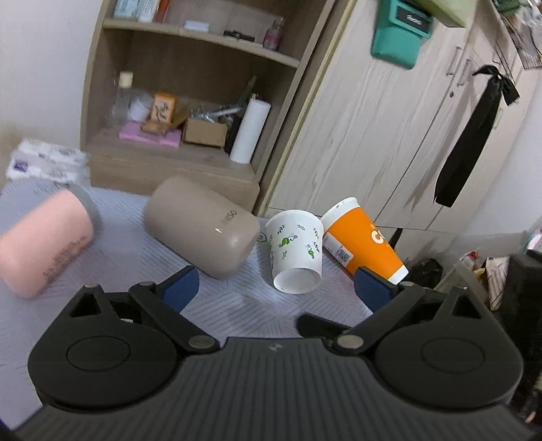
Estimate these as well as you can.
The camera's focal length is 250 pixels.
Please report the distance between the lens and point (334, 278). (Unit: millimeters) I'd estimate 323 millimeters.
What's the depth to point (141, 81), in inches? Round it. Depth: 25 inches.
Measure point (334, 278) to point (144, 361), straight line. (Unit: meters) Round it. Best guess: 0.30 meters.
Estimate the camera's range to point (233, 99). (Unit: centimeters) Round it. 77 centimeters, roughly.
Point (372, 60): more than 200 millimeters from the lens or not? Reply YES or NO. YES
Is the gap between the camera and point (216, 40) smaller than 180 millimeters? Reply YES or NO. NO
